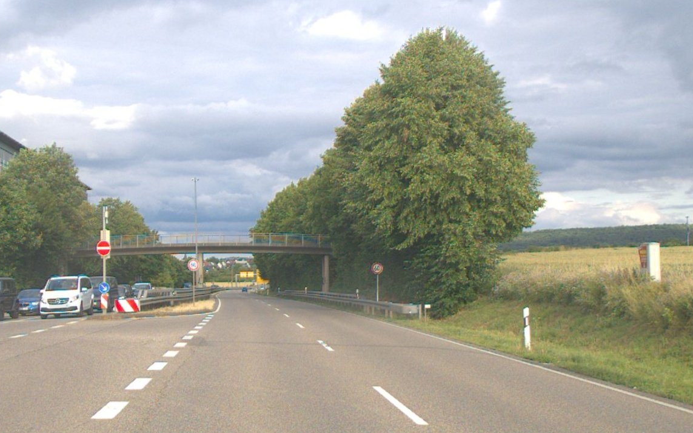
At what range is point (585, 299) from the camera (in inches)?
1224

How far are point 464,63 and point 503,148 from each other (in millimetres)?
4655

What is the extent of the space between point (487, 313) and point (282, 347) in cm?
1861

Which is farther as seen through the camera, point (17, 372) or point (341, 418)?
point (17, 372)

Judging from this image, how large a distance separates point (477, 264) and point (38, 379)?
1302 inches

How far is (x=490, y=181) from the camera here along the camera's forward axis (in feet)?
151

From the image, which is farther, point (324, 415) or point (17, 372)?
point (17, 372)

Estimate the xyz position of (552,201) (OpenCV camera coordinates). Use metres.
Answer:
(9.57, -0.66, 46.74)

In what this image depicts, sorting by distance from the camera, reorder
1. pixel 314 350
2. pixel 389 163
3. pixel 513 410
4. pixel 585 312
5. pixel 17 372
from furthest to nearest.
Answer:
pixel 389 163 > pixel 585 312 > pixel 314 350 > pixel 17 372 > pixel 513 410

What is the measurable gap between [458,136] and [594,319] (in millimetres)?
19095

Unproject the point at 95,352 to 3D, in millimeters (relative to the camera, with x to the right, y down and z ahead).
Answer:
(-5591, 2875, 21398)

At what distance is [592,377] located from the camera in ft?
54.4

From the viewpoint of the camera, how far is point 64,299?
44247 millimetres

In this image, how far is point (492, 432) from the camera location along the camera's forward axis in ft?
34.2

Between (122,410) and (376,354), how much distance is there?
10336 millimetres

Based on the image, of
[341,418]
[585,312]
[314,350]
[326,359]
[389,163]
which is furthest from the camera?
[389,163]

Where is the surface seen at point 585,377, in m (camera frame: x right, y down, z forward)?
(3.99, 2.57, 16.68)

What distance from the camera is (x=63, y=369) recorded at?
55.8 ft

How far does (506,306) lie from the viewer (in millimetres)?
39589

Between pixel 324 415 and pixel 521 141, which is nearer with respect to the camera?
pixel 324 415

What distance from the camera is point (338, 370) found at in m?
17.5

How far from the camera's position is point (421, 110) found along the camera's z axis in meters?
45.8

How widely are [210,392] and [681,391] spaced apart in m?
6.69
